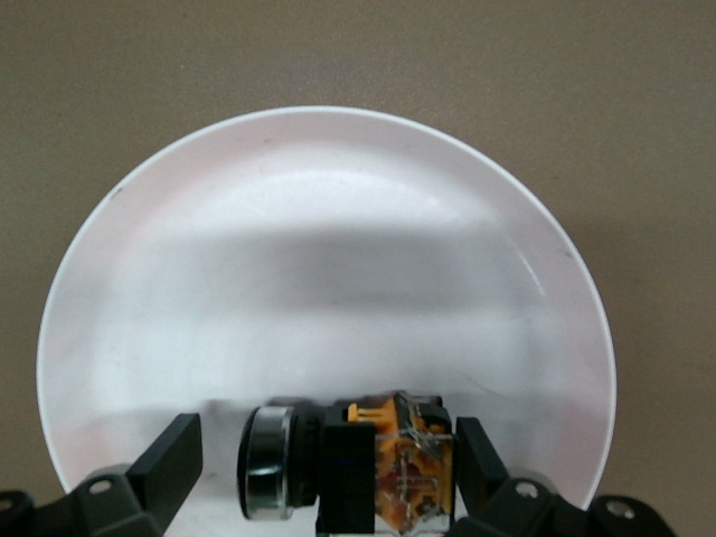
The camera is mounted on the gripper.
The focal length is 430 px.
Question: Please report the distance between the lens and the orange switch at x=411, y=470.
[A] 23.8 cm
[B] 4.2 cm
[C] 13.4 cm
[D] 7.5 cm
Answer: C

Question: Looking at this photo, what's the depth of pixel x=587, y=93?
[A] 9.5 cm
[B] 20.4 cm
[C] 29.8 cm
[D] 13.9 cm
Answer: D

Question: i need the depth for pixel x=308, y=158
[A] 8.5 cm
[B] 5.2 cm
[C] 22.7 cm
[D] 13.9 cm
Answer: D

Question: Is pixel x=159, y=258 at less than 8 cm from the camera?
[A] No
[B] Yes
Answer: A

